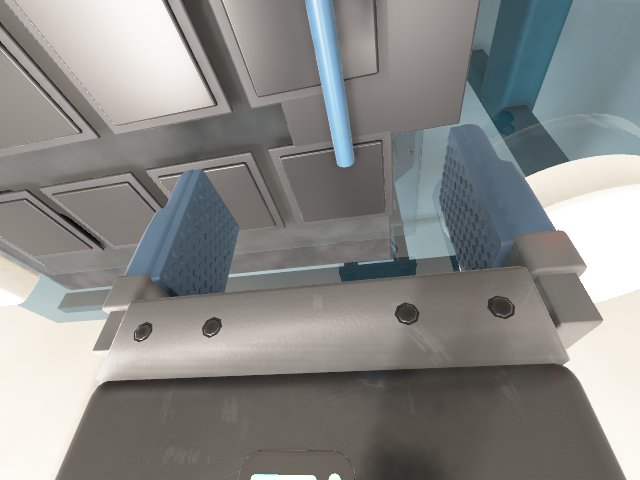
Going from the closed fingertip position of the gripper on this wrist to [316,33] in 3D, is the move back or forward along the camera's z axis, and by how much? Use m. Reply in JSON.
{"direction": "forward", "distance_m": 0.056}

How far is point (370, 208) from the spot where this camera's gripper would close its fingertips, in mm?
201

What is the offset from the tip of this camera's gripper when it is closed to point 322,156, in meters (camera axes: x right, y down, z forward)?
(-0.001, -0.052, 0.142)

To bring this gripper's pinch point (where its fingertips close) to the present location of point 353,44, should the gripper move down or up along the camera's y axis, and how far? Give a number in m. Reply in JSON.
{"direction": "up", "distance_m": 0.106}

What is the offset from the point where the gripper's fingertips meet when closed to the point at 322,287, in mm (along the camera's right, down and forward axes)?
(-2, 34, -60)

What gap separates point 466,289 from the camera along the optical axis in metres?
0.062

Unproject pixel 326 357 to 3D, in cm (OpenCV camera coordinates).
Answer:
(0.1, 2.3, 6.0)

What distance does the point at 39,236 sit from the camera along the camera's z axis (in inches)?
14.61

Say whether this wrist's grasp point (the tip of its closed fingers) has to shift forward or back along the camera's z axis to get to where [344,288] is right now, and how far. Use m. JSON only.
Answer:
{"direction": "back", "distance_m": 0.061}

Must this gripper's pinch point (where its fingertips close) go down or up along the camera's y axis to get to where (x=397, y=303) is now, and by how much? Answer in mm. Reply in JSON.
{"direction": "down", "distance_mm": 37}

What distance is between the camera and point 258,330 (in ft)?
0.217

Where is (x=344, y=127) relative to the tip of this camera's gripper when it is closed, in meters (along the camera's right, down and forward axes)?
(0.016, -0.064, 0.106)

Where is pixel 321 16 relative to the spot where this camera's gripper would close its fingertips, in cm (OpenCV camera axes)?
(-0.2, -10.8, 4.9)

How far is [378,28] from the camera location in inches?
7.70

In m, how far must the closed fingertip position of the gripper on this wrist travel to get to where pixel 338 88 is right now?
0.117

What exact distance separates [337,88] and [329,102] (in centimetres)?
1.2

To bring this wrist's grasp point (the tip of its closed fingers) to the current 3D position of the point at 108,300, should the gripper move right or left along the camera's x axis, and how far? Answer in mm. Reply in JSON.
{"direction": "left", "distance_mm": 64}

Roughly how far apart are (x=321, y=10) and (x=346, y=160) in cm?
10.8

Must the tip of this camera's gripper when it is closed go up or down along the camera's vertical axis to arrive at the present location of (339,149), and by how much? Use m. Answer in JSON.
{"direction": "up", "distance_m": 0.052}
